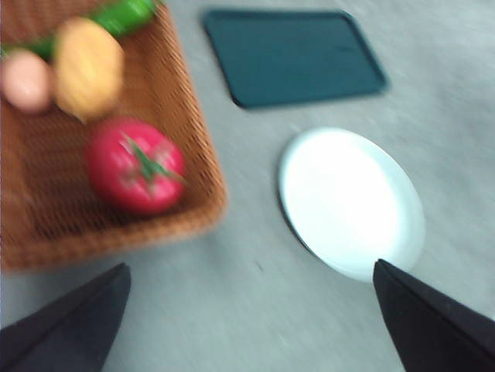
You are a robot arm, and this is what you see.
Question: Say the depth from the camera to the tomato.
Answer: About 28.9cm

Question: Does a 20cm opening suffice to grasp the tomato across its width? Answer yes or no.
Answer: Yes

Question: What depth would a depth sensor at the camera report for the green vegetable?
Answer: About 37.2cm

